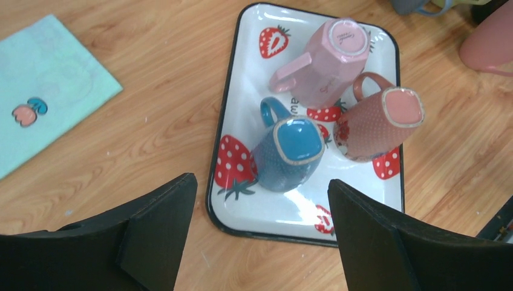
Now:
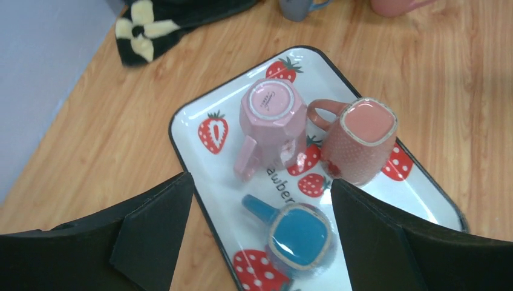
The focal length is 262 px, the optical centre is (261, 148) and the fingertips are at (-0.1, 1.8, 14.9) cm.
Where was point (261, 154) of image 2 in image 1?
[302, 78]
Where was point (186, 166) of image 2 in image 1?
[235, 50]
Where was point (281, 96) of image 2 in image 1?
[357, 40]
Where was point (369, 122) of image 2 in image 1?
[403, 108]
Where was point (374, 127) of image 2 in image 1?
[403, 113]
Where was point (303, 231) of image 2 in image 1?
[301, 142]
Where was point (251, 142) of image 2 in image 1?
[307, 59]
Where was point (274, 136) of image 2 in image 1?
[328, 66]
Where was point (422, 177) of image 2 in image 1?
[397, 186]
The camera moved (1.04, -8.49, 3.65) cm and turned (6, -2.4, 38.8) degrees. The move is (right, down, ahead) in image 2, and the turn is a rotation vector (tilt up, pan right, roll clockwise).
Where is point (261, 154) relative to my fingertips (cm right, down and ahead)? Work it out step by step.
Same point in image 1: (302, 78)
Lens distortion: small
Without the rotation = (302, 78) rotated by (-6, 2.4, -38.8) degrees = (268, 91)
Shift in y = 91 - 154 = -63 px
Pixels from centre = 91 - 148 = -57 px
Depth = (focal length * move down - pixels from centre * move ahead) / shift = (262 * (-8.49) - (-57) * 3.65) / (-63) = (-2224.38 - (-208.05)) / (-63) = -2016.33 / (-63) = 32.0 cm
Right of the camera = (x - centre x) * depth / focal length = (261 - 261) * 32.0 / 262 = 0.0 cm
Down from the camera = (y - centre y) * depth / focal length = (154 - 148) * 32.0 / 262 = 0.7 cm
From the fingertips = (right, down, depth) - fingertips = (0.0, 0.7, 32.0) - (-0.1, 1.8, 14.9) = (0.1, -1.1, 17.1) cm
Between the fingers? no
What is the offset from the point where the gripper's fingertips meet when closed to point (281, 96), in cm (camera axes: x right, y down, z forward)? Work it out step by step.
Same point in image 1: (357, 40)
Lens distortion: small
Without the rotation = (357, 40) rotated by (-6, 2.4, -38.8) degrees = (287, 30)
Shift in y = 30 - 96 = -66 px
Pixels from centre = 30 - 148 = -118 px
Depth = (focal length * move down - pixels from centre * move ahead) / shift = (262 * (-8.49) - (-118) * 3.65) / (-66) = (-2224.38 - (-430.7)) / (-66) = -1793.68 / (-66) = 27.2 cm
Right of the camera = (x - centre x) * depth / focal length = (281 - 261) * 27.2 / 262 = 2.1 cm
Down from the camera = (y - centre y) * depth / focal length = (96 - 148) * 27.2 / 262 = -5.4 cm
From the fingertips = (right, down, depth) - fingertips = (2.1, -5.4, 27.2) - (-0.1, 1.8, 14.9) = (2.2, -7.2, 12.3) cm
Between the fingers? no
